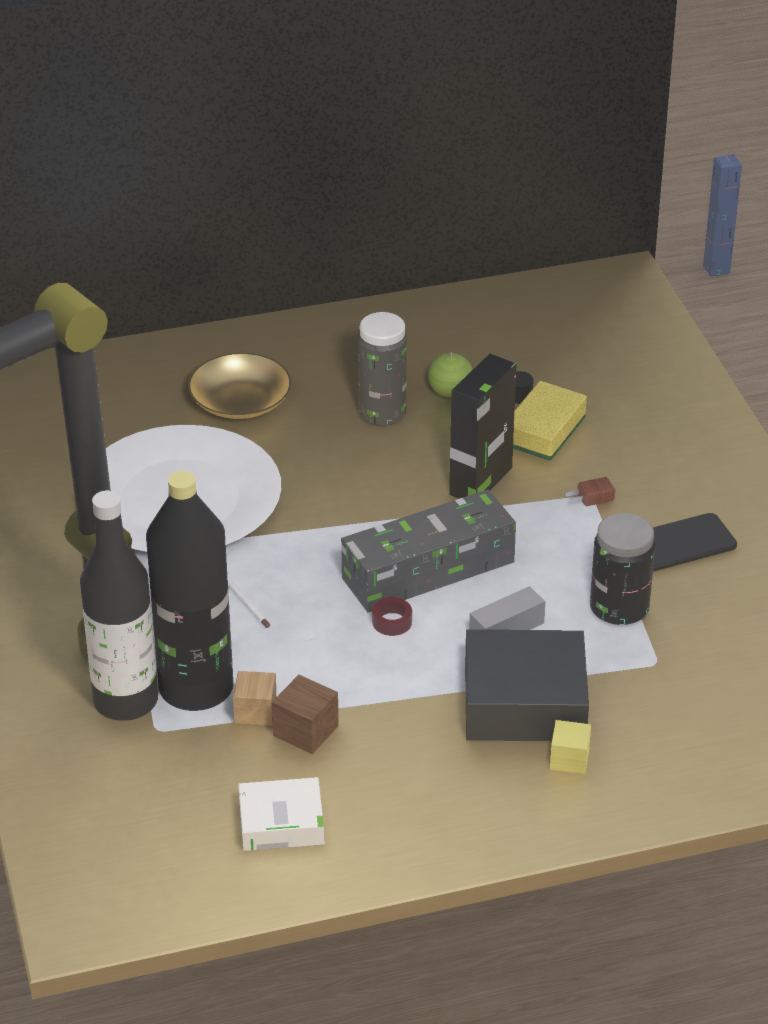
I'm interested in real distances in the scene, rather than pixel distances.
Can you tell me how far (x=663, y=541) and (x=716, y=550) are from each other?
6.7 cm

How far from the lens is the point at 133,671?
276.0cm

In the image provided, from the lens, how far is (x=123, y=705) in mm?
2789

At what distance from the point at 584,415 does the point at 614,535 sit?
0.402 metres

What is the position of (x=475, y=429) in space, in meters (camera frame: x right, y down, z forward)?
(0.114, -0.103, 3.022)

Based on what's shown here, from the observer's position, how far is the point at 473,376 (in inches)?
119.17

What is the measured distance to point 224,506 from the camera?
10.147 ft

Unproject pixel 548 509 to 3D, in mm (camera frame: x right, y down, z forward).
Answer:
(209, -3, 3094)

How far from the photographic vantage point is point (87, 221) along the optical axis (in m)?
3.248

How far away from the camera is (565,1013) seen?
141.55 inches

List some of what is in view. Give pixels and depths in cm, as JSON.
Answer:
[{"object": "block", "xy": [305, 714], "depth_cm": 273.6}, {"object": "bottle", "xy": [190, 599], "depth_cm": 270.5}]

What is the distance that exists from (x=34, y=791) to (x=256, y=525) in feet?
1.623

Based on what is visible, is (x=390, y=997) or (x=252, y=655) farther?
(x=390, y=997)

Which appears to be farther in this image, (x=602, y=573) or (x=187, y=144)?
(x=187, y=144)

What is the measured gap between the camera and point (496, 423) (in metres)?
3.062

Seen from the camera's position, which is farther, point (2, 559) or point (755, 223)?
point (755, 223)

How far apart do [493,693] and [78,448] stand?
542 mm

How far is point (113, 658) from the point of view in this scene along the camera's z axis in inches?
107.93
